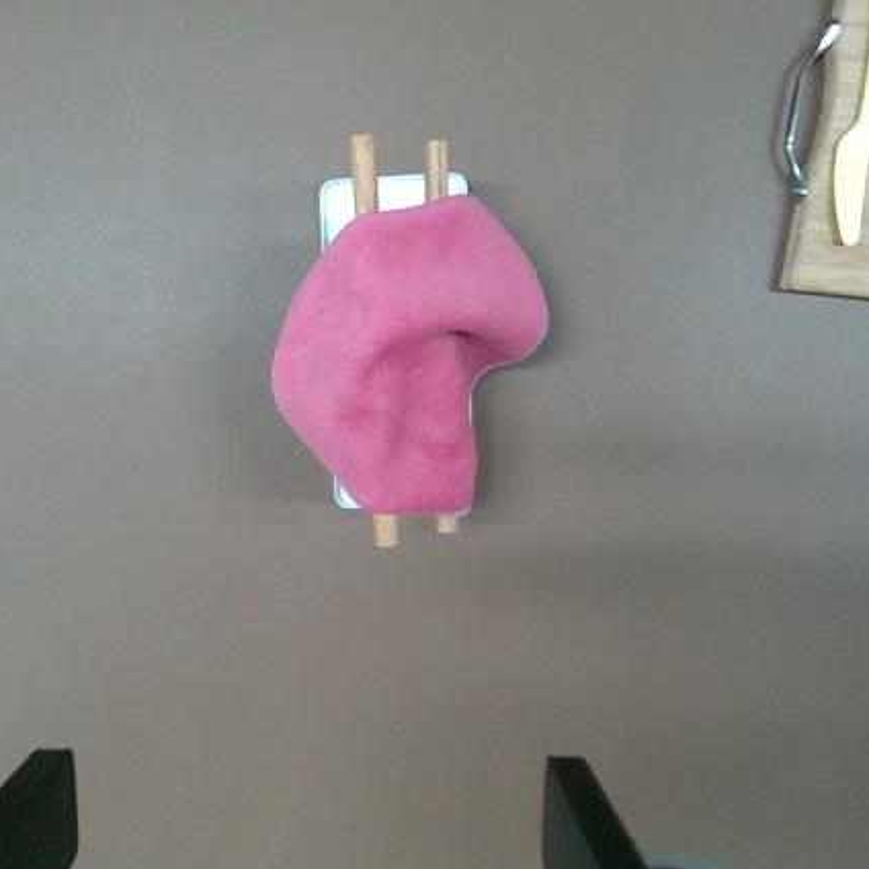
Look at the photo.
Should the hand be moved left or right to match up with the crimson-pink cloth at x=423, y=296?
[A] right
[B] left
A
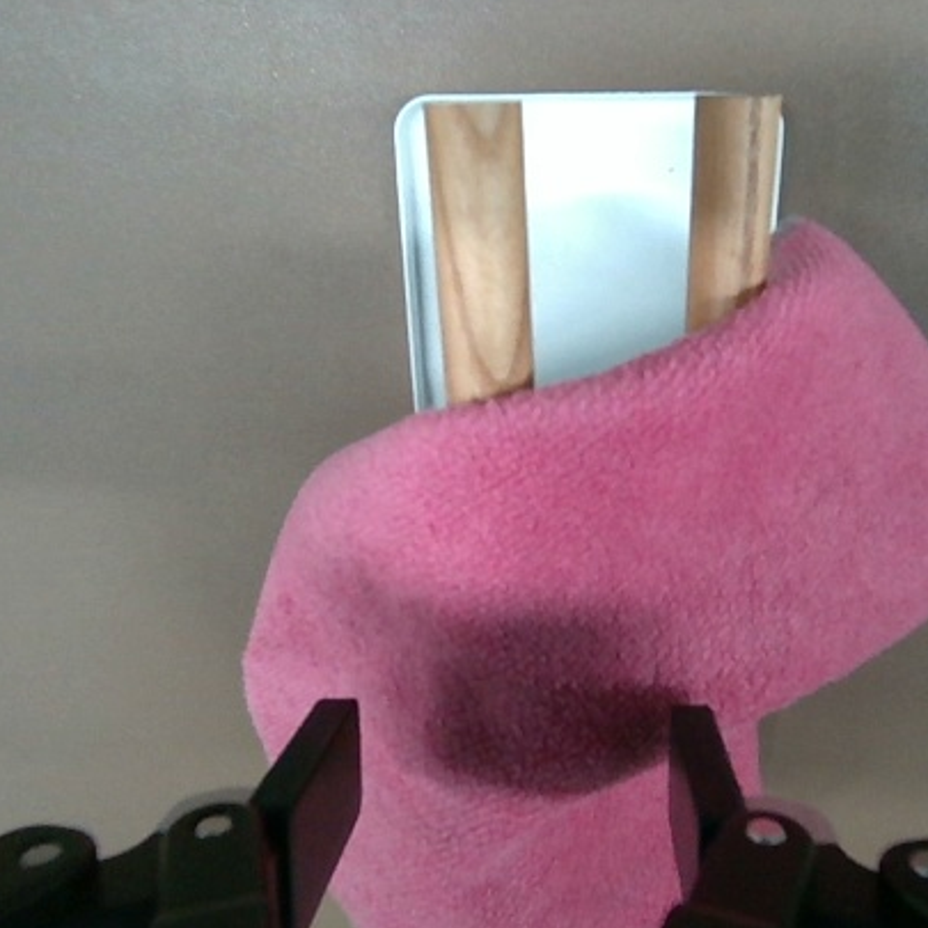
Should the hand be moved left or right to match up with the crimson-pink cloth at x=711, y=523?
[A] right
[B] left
A
